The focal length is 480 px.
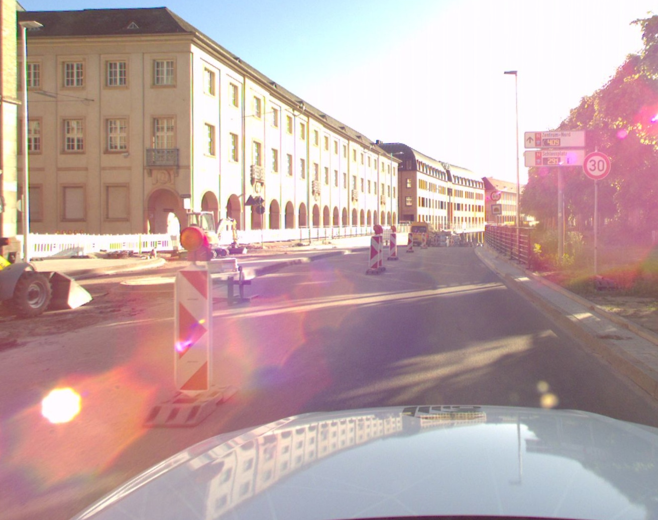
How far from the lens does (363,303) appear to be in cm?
956

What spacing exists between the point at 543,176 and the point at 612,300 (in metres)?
31.8

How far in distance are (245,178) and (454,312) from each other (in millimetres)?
32486

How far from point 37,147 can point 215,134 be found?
47.1 ft

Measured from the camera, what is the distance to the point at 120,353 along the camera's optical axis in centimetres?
654

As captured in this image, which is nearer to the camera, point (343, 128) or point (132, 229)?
point (132, 229)

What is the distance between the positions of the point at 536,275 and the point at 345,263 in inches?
331

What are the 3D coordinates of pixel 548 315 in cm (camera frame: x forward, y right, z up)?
(773, 375, -96)

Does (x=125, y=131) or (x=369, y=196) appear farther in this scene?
(x=369, y=196)

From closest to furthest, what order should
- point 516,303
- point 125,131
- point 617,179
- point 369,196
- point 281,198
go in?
point 516,303
point 617,179
point 125,131
point 281,198
point 369,196

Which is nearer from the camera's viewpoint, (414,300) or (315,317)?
(315,317)

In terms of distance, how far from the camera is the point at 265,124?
41.9 m

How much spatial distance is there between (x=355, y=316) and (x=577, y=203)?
34.0 m

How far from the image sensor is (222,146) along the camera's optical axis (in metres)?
35.7

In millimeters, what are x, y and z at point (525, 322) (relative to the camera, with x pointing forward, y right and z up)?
(7160, 3091, -980)

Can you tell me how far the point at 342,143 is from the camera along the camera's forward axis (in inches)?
2453

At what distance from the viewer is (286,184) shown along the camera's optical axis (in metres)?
46.8

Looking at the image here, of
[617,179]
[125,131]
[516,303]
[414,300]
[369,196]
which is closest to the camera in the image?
[516,303]

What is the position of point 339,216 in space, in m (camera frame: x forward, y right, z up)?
(62.09, 1.78, 5.51)

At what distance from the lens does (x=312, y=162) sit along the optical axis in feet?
174

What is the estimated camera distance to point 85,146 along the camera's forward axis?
33781 mm

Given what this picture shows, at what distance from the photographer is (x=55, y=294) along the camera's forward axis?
11.5 m

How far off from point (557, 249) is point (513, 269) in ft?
5.62
